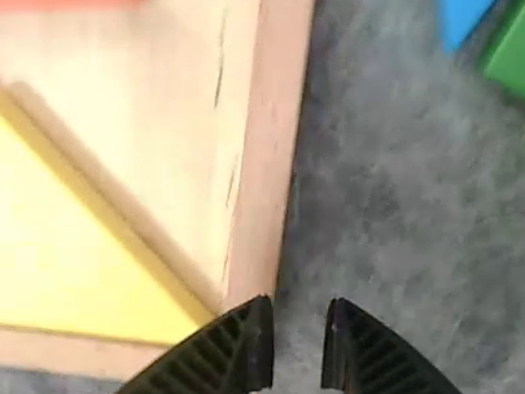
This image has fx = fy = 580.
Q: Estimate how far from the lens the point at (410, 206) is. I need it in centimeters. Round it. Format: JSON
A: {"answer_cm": 13}
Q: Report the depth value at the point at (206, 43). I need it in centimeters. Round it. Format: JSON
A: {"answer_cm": 12}
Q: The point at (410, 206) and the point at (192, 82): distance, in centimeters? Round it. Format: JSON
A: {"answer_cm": 5}
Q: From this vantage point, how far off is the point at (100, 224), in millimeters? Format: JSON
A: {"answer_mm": 125}
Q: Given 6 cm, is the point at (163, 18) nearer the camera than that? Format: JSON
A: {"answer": false}
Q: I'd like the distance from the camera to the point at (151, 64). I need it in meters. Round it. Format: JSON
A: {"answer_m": 0.12}
